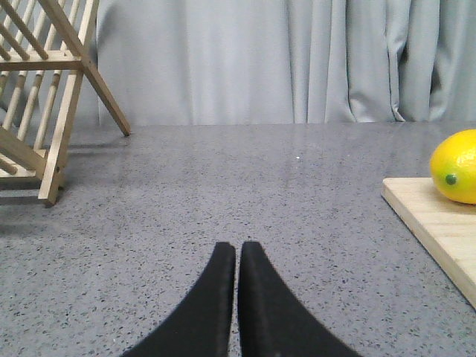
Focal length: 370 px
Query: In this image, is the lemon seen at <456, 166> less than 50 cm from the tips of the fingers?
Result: yes
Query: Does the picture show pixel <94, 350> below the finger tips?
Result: yes
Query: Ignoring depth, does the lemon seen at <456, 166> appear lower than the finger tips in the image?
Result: no
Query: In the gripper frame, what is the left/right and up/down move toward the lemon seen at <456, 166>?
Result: right: 18.1 cm, then down: 3.7 cm
